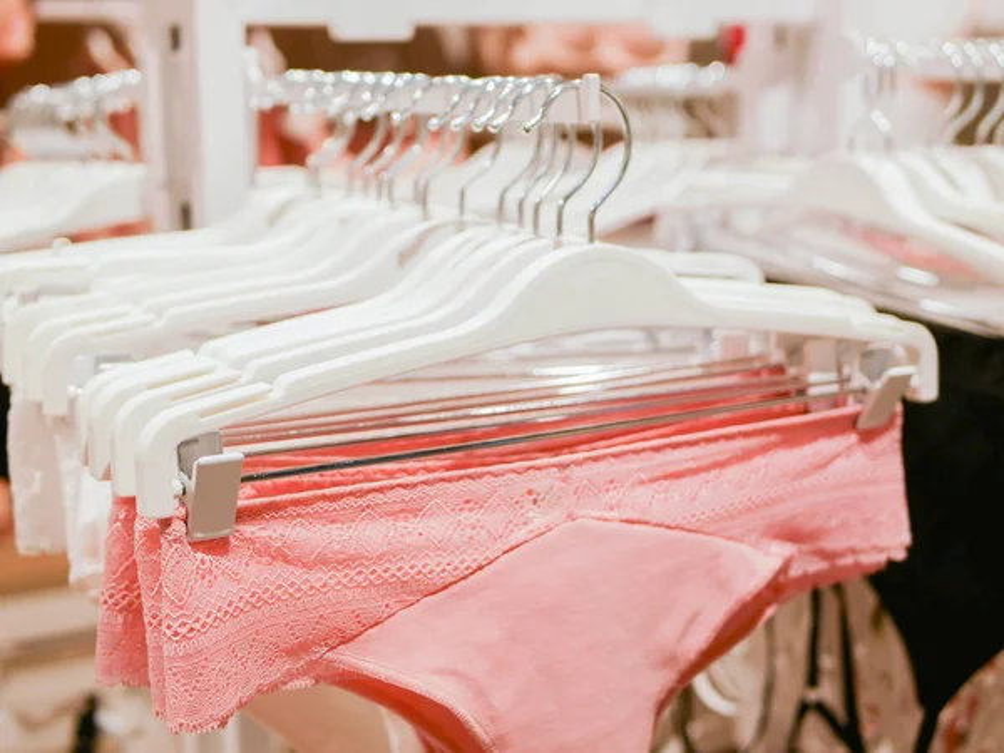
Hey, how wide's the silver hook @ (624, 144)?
Around 1.8 in.

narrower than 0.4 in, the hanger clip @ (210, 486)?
No.

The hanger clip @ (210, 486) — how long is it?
Around 1.6 in.

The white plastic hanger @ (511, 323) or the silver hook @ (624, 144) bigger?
The white plastic hanger.

